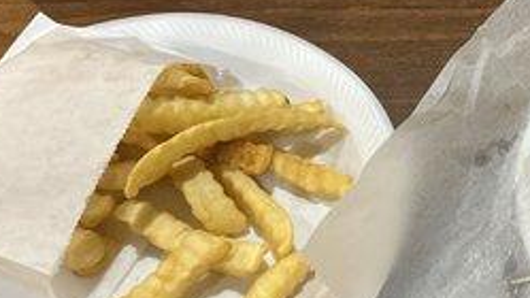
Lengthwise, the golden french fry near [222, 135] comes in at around 3.4 inches.
